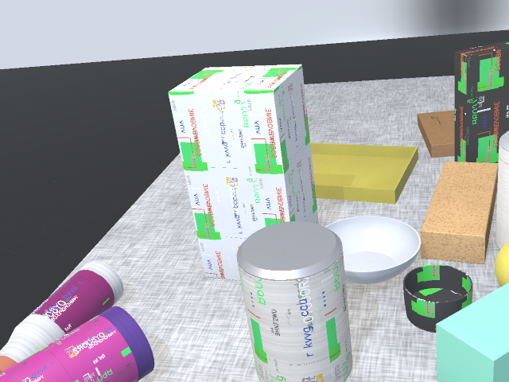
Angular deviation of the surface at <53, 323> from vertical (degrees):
49
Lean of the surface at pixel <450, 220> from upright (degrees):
90
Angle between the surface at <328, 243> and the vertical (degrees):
90
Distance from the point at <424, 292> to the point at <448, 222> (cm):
9
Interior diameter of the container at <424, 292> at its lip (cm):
5
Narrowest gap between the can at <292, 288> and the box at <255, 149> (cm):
7
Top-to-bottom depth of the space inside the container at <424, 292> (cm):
2
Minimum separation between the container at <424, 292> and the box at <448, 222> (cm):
5
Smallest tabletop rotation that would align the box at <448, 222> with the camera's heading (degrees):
27
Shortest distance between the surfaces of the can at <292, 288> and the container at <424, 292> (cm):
6
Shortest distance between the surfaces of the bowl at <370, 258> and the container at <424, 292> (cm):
1
